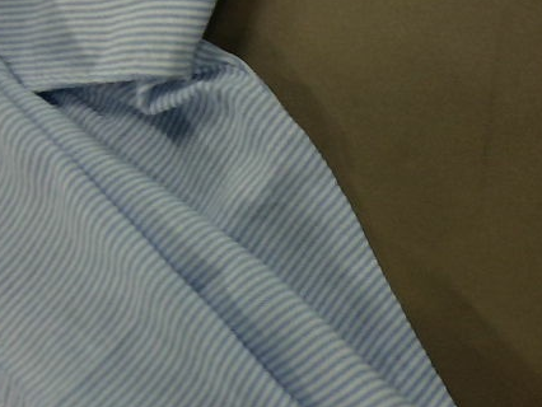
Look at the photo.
From this vantage point, how far off is the spot at pixel (232, 162) (cm)? Just the number. -> 17.6
From this vantage point, how far off is the spot at pixel (78, 201) (cm)? Just the number. -> 17.6
From this vantage point, how far off is the spot at pixel (257, 389) (cm)? Just the number. -> 15.5
From this vantage point, how far off is the spot at pixel (379, 241) (cm)? Just the number. -> 16.2
From this vantage point, how far off is the spot at pixel (401, 164) (cm)? Just the number. -> 15.8
